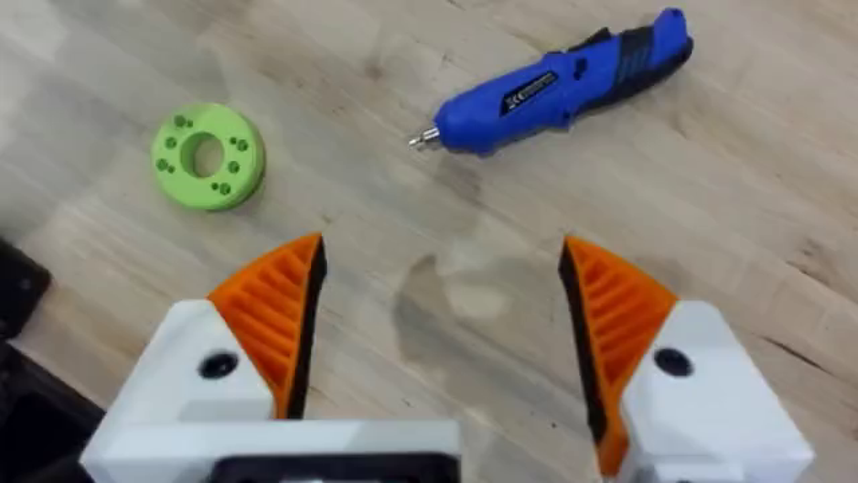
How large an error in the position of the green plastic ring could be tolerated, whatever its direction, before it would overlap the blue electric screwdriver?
approx. 0.124 metres

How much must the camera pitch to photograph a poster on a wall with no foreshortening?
approx. 86 degrees

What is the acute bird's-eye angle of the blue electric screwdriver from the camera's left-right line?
approx. 24 degrees

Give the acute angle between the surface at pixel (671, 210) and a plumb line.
approx. 90 degrees

